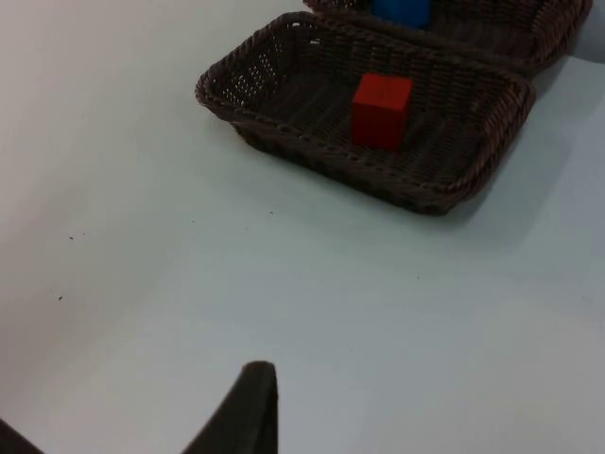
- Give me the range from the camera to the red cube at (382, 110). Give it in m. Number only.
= 0.533
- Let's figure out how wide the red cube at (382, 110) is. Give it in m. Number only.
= 0.052
